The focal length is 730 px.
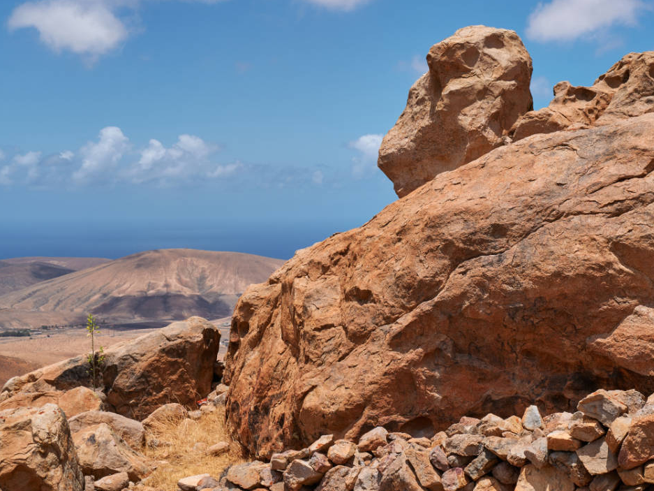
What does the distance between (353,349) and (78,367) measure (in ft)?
26.0

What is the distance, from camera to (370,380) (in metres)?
8.21

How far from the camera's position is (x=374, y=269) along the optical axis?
8804 mm

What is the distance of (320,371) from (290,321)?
1.47 metres

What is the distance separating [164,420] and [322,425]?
16.7 feet

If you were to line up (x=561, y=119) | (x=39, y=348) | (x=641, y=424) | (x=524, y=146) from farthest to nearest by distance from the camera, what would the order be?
1. (x=39, y=348)
2. (x=561, y=119)
3. (x=524, y=146)
4. (x=641, y=424)

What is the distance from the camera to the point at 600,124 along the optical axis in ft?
28.1

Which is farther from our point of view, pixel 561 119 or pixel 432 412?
pixel 561 119

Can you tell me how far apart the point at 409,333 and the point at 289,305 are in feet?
8.34

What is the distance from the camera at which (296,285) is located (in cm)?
1012

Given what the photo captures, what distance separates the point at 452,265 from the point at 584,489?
3.08 meters

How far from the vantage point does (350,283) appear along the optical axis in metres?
9.06

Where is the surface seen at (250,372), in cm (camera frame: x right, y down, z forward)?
(-111, 189, 1100)

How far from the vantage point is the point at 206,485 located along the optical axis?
325 inches

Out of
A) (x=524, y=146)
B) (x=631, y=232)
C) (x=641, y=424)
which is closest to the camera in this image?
(x=641, y=424)

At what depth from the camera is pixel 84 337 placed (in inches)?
2578

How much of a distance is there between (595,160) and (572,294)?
163 cm

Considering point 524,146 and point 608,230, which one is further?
point 524,146

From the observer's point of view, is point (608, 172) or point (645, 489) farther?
point (608, 172)

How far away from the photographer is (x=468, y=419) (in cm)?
766

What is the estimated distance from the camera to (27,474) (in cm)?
884

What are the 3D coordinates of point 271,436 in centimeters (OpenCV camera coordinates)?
(-70, 245, 945)

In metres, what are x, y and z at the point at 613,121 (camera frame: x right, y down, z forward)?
(3.39, -1.47, 8.34)
